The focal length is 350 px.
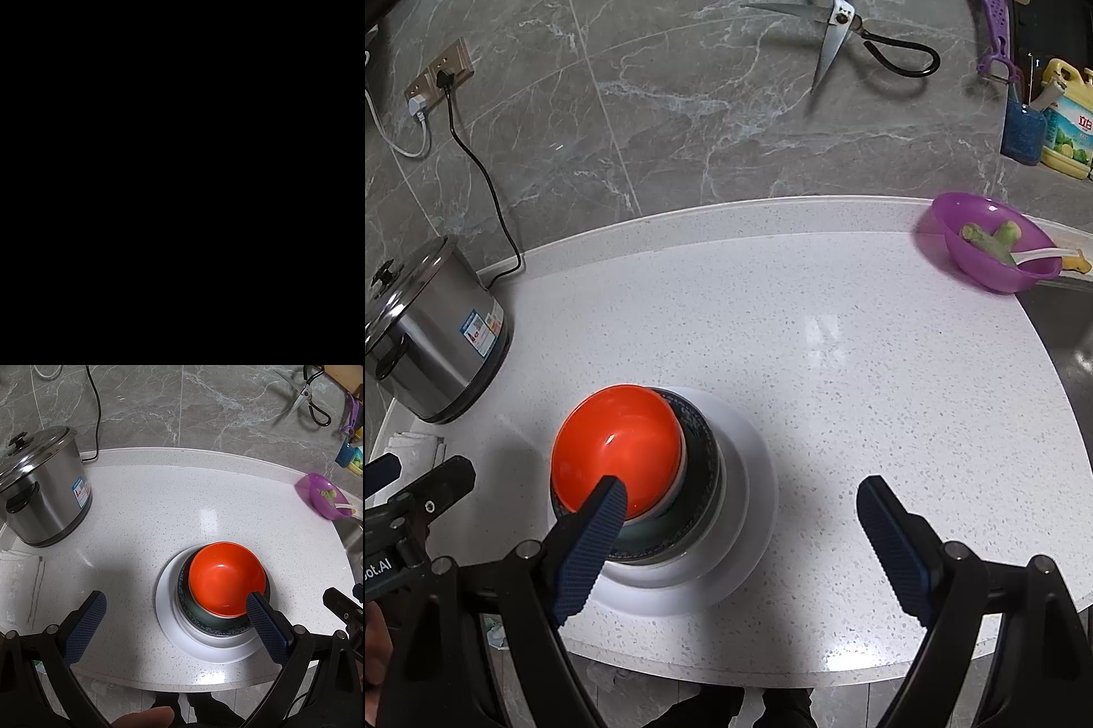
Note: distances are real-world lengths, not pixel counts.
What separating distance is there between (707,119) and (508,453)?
1.726 ft

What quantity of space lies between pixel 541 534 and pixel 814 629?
11.31 inches

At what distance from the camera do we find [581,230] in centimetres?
54.8

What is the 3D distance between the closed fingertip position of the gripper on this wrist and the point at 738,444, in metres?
0.20

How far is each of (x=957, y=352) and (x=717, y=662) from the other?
41.0 centimetres

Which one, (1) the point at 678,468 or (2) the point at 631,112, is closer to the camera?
(1) the point at 678,468

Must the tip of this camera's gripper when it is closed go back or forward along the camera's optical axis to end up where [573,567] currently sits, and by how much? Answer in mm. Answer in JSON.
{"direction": "back", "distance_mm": 60}

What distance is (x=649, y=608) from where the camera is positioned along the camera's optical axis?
232mm

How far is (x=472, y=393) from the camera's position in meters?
0.41

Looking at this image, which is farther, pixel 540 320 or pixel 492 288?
pixel 492 288

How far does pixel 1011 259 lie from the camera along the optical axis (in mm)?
330

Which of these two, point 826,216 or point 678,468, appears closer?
point 678,468

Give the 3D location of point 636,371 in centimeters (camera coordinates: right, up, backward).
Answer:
(-11.2, -0.9, -40.2)

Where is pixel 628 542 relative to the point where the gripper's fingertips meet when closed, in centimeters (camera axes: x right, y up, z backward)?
(-8.8, -9.8, -11.3)

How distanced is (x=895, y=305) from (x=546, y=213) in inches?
23.23

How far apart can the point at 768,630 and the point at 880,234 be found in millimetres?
563

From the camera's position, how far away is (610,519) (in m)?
0.09

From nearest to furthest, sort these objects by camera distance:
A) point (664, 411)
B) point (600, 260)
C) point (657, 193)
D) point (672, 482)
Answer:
point (672, 482) → point (664, 411) → point (657, 193) → point (600, 260)

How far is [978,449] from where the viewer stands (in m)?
0.27

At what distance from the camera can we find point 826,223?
1.664 feet

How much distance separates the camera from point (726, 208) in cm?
50.5

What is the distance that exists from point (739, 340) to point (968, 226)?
35.4 cm

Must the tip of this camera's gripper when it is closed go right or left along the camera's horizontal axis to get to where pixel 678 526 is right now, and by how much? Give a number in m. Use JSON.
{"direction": "left", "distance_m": 0.045}

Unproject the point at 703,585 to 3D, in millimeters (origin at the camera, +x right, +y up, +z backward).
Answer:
(-22, -185, -241)

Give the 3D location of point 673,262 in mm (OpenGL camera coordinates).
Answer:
(-91, 166, -532)

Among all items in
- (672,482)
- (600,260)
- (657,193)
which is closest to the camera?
(672,482)

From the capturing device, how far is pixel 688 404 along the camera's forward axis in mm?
305
